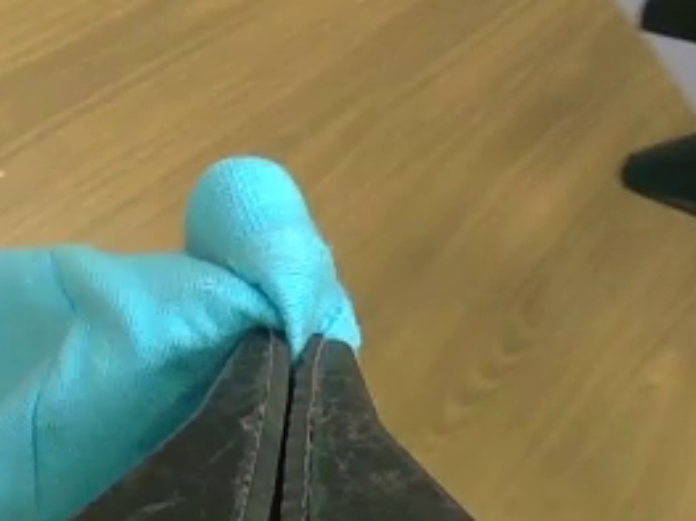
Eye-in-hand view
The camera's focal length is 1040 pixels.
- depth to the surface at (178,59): 439 mm
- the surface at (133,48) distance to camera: 427 mm
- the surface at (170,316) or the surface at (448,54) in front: the surface at (170,316)
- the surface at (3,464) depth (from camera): 153 mm
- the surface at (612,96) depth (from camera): 615 mm
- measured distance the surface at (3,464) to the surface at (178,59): 309 mm
